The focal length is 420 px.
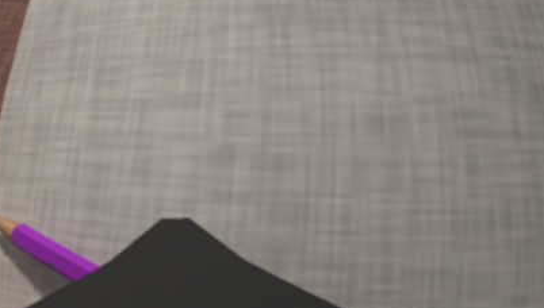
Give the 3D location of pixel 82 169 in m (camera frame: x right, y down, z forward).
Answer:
(-0.053, 0.005, 0.111)

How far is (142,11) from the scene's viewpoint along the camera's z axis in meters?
0.124

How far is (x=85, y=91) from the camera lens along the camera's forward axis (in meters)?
0.118

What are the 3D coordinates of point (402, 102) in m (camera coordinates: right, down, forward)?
(0.035, -0.013, 0.109)

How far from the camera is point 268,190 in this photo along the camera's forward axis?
10.6 centimetres

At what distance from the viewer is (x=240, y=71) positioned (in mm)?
115

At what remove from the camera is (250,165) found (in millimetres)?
108

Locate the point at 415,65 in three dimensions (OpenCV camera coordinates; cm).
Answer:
(4.0, -2.4, 11.1)

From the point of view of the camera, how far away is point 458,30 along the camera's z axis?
113mm

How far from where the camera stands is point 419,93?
0.109 meters

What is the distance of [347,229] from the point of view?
0.102m

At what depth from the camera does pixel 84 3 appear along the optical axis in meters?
0.127
